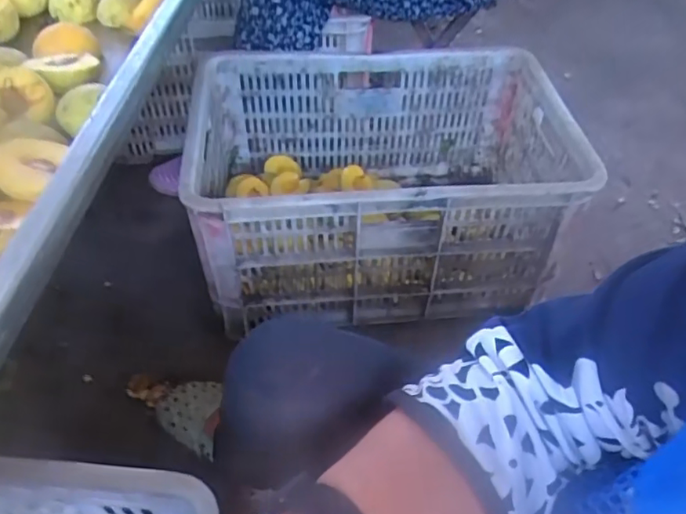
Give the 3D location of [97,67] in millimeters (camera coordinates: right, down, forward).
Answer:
(-241, -186, 575)

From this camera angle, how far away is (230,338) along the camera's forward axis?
0.841m

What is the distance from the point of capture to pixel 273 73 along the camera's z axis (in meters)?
0.862

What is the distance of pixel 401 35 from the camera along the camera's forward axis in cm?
97.7

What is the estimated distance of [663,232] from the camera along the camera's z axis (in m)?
1.020

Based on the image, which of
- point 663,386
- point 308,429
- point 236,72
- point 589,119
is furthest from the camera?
point 589,119

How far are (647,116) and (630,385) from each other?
1235mm

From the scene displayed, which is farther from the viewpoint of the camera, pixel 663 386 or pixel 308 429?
pixel 308 429

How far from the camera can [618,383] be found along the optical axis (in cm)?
25.0

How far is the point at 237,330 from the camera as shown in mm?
830

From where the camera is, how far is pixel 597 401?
0.256m

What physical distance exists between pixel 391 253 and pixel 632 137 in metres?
0.786

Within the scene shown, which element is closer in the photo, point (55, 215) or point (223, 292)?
point (55, 215)

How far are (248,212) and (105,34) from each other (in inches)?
11.04

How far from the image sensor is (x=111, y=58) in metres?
0.684

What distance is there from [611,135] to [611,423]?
1108 mm

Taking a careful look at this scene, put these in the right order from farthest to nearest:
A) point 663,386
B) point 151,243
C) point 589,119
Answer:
point 589,119 → point 151,243 → point 663,386

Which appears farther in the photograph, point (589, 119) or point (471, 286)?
point (589, 119)

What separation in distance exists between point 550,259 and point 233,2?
0.837m

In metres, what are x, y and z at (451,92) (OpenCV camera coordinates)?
(0.175, -0.263, 0.906)

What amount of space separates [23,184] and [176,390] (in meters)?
0.380

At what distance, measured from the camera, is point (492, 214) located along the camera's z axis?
71.1 cm

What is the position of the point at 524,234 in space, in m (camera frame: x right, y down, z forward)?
(0.239, -0.029, 0.739)
